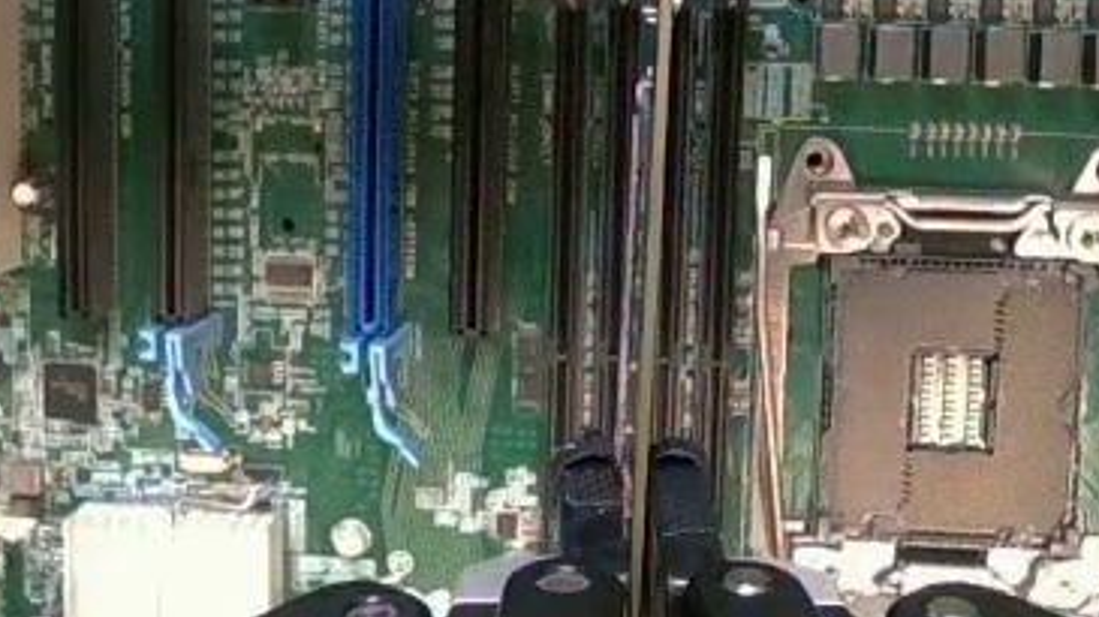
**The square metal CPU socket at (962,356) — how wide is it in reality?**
My estimate is 4.8 cm.

